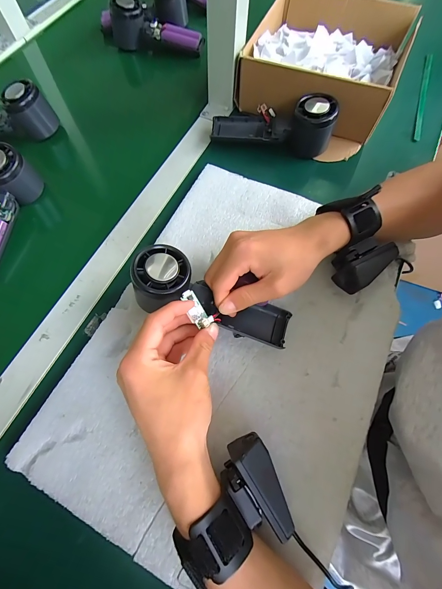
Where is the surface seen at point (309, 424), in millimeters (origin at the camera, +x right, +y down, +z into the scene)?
(81, 121, 253)

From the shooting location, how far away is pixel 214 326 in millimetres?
246

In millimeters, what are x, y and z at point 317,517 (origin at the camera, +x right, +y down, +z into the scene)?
(80, 188, 228)

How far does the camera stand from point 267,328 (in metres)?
0.279

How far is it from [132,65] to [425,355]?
665 mm

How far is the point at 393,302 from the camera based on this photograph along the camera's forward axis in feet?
0.993

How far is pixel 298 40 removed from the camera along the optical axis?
0.406 meters

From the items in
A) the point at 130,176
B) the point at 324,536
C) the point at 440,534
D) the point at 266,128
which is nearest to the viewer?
the point at 440,534

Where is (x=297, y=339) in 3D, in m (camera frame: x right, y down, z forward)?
(0.079, 0.048, 0.289)

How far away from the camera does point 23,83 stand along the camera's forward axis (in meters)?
0.364

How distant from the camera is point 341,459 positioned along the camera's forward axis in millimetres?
243

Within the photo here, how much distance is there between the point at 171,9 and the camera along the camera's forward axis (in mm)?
500

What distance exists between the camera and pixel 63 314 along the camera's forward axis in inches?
11.71

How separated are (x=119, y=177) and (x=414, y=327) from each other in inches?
46.44

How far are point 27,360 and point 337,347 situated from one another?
0.325 metres

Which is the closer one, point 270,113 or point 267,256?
point 267,256

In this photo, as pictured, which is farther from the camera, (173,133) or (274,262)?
(173,133)

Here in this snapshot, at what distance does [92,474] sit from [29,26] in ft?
2.521

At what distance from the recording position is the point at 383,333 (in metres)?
0.286

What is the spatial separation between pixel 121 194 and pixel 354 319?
73.6 centimetres

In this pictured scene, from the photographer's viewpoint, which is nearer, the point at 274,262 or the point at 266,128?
the point at 274,262

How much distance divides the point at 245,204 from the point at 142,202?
0.139 metres

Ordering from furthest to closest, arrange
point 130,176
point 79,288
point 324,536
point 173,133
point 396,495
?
point 130,176 > point 173,133 > point 79,288 > point 396,495 > point 324,536
